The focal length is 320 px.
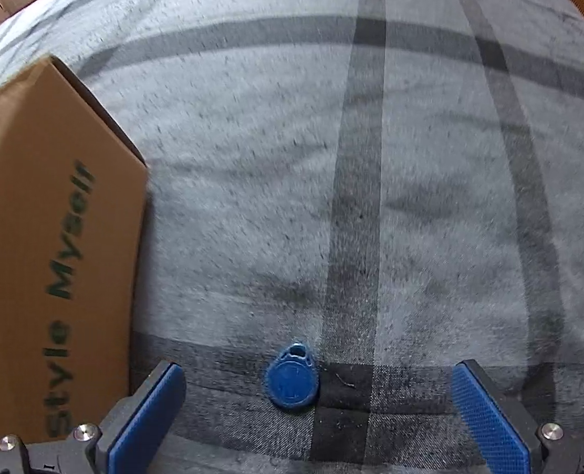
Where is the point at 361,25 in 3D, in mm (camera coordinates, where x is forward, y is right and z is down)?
(251, 59, -201)

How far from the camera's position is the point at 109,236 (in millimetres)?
156

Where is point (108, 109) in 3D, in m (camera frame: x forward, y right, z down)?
(0.249, -0.171, -0.121)

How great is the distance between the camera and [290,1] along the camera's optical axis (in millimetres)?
281

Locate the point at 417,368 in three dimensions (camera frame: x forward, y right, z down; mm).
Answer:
(144, 62, 65)

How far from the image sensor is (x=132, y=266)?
17.6cm

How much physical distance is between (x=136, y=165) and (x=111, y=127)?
32 mm

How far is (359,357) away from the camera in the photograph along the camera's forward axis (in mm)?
151

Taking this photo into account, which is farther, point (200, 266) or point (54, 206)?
point (200, 266)

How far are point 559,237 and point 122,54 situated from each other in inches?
17.42

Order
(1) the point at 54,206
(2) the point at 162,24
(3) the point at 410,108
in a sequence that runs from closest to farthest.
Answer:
(1) the point at 54,206
(3) the point at 410,108
(2) the point at 162,24

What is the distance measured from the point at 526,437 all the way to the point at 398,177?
159 mm

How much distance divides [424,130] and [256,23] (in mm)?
202

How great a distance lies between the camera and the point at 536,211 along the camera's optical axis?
0.540 ft

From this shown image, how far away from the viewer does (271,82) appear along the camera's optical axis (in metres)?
0.230

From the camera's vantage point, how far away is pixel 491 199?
172 mm

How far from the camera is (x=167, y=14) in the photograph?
31.0cm

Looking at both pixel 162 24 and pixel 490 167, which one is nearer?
pixel 490 167

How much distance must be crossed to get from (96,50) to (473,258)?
46.6cm

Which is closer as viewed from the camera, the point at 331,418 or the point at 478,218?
the point at 331,418

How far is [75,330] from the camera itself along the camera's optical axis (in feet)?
0.402

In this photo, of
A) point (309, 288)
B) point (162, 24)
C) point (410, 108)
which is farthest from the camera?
point (162, 24)

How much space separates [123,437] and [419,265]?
0.157 meters
